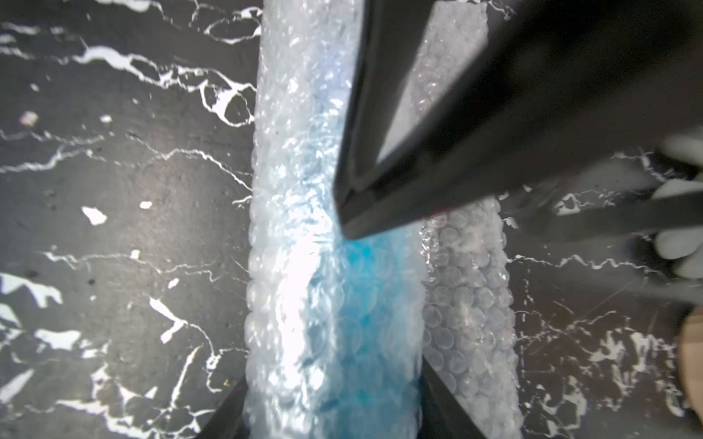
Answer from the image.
Is the spot at pixel (286, 355) more in the foreground than the spot at pixel (128, 92)?
Yes
Could you estimate how far the spot at pixel (144, 282) is from the camera? Answer in mm. Leave out the unit.
112
Distance of the spot at pixel (49, 138) from the lens? Answer in mm. Leave out the unit.
111
